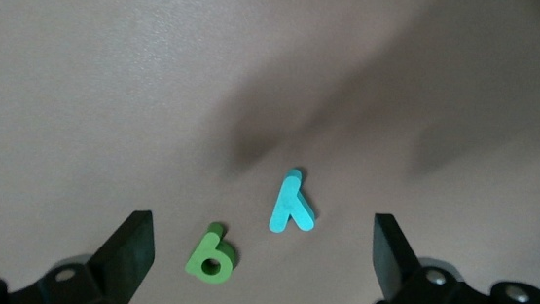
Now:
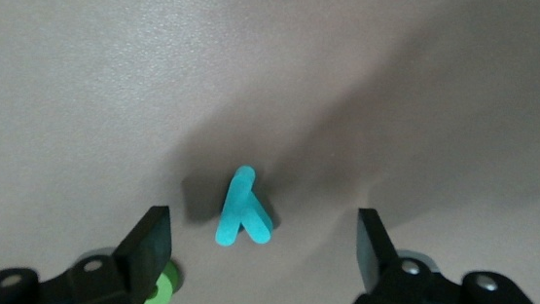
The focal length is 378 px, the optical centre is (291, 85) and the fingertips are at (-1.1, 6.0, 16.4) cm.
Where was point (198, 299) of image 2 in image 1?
[254, 276]
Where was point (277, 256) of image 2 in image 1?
[318, 241]
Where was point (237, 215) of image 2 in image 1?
[287, 208]
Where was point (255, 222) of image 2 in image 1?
[302, 213]
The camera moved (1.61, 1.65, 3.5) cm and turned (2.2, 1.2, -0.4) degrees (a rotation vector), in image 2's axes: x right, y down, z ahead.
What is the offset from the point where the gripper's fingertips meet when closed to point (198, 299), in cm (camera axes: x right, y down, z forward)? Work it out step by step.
Match in image 1: (254, 276)
Lens distortion: small
Corrected for the turn = (254, 276) rotated by (-2.2, -1.2, 0.4) degrees = (244, 295)
Shift in x = 244 − 198 = 46 px
Pixels from centre = 244 − 291 = -47 px
Depth = (focal length × move right − pixels from centre × move ahead) ÷ shift = (378 × 1.61 − (-47) × 3.5) ÷ 46 = (608.58 − (-164.5)) ÷ 46 = 773.08 ÷ 46 = 16.8 cm
Right of the camera = (x − centre x) × depth ÷ focal length = (198 − 291) × 16.8 ÷ 378 = -4.1 cm
Down from the camera = (y − centre y) × depth ÷ focal length = (299 − 85) × 16.8 ÷ 378 = 9.5 cm
Offset = (right, down, depth) − fingertips = (-4.1, 9.5, 16.8) − (-1.1, 6.0, 16.4) = (-3.0, 3.5, 0.4) cm
Between the fingers? no
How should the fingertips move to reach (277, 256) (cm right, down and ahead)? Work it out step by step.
Match in image 1: (318, 241)
Lens distortion: small
Corrected for the turn = (318, 241) rotated by (-2.2, -1.2, 0.4) degrees = (309, 258)
Shift in x = 309 − 277 = 32 px
Pixels from centre = 309 − 291 = 18 px
Depth = (focal length × move right − pixels from centre × move ahead) ÷ shift = (378 × 1.61 − 18 × 3.5) ÷ 32 = (608.58 − 63) ÷ 32 = 545.58 ÷ 32 = 17.0 cm
Right of the camera = (x − centre x) × depth ÷ focal length = (277 − 291) × 17.0 ÷ 378 = -0.6 cm
Down from the camera = (y − centre y) × depth ÷ focal length = (256 − 85) × 17.0 ÷ 378 = 7.7 cm
Offset = (right, down, depth) − fingertips = (-0.6, 7.7, 17.0) − (-1.1, 6.0, 16.4) = (0.5, 1.7, 0.6) cm
Between the fingers? no
